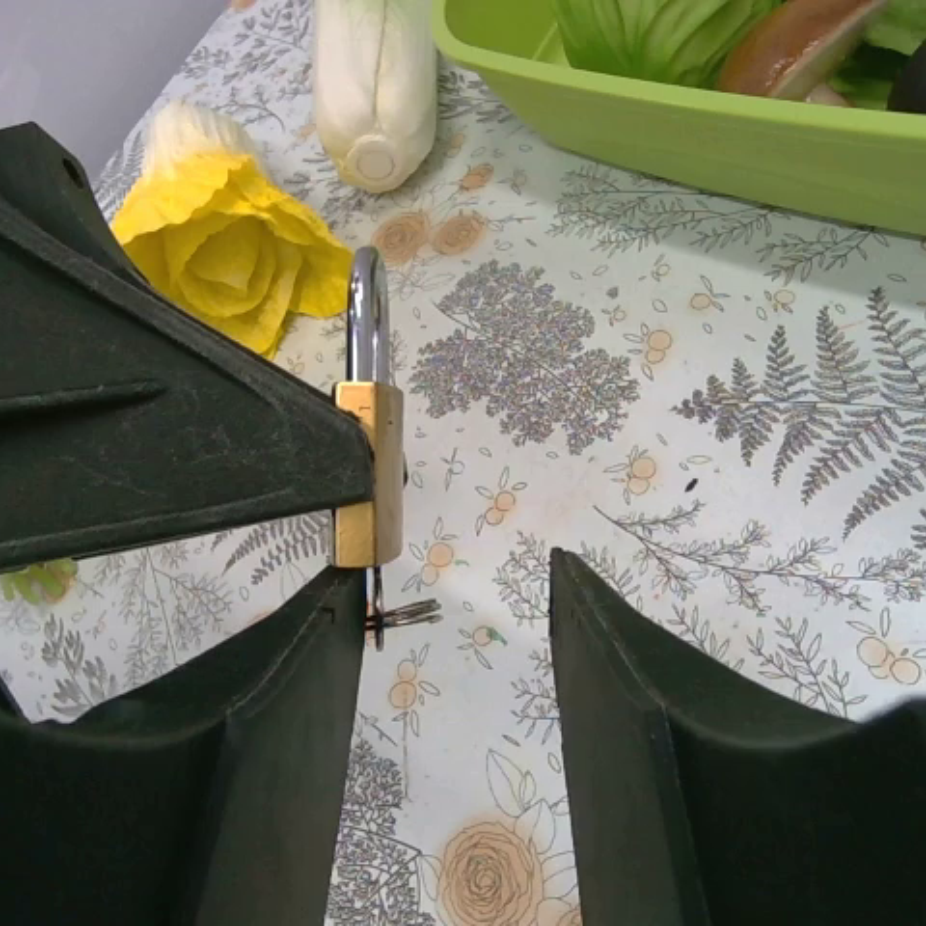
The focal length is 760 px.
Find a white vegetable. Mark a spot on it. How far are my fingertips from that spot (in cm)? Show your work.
Where the fingertips would meet: pixel (456, 569), depth ≈ 14.9 cm
White vegetable: pixel (375, 66), depth ≈ 40.1 cm
Forward = object depth − fingertip depth = 40.1 − 14.9 = 25.2 cm
Right of the fingertips ≈ -4.6 cm
Down from the fingertips ≈ -23.5 cm
Straight-line distance = √(forward² + right² + down²) = √(25.2² + (-4.6)² + (-23.5)²) = 34.8 cm
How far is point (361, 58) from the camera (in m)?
0.403
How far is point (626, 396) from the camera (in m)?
0.322
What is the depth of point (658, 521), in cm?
29.3
